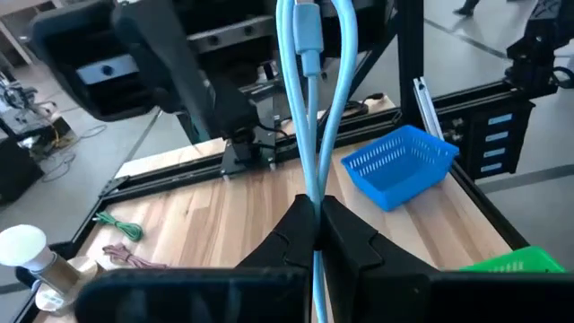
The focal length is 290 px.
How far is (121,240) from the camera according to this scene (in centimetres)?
57.7

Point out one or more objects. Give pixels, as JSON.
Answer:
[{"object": "pale blue cable", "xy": [312, 117]}]

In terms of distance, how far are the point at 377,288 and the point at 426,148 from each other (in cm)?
49.6

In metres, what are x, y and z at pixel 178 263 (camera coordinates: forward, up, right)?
(0.490, -0.168, -0.188)

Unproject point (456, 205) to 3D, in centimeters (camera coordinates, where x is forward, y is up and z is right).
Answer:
(43.2, -6.1, 25.1)

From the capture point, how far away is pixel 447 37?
2951 millimetres

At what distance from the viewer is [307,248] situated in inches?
2.65

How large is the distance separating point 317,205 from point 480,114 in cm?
63.3

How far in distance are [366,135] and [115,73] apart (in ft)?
1.733

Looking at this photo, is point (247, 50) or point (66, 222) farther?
point (66, 222)

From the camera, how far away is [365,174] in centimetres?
52.9

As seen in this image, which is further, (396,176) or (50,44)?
(396,176)

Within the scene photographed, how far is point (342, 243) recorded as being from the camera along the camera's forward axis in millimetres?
71

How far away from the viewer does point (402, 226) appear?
43.0 cm

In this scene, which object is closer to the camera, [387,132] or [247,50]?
[247,50]

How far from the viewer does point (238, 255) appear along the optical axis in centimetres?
46.9

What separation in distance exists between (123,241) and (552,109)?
2330mm

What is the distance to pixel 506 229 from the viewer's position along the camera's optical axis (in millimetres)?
381
